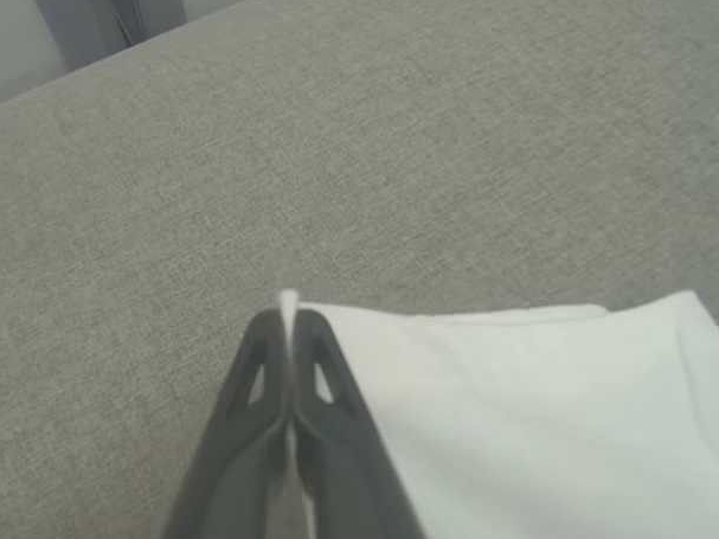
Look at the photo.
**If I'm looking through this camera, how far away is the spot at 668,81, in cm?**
21.9

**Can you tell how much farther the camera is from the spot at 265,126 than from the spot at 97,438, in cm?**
5.2

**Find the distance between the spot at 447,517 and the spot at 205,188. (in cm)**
11.4

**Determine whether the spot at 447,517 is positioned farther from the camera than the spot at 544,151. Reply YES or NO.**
NO

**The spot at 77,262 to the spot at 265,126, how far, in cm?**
7.4

